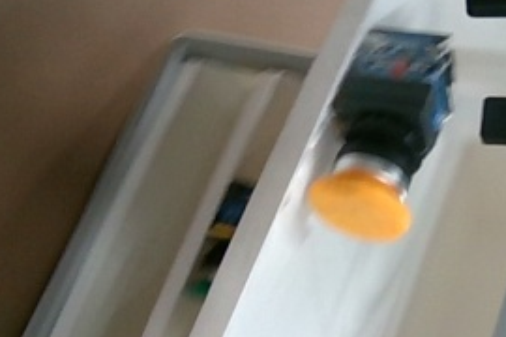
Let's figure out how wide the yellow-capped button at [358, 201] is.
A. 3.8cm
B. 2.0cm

A. 3.8cm

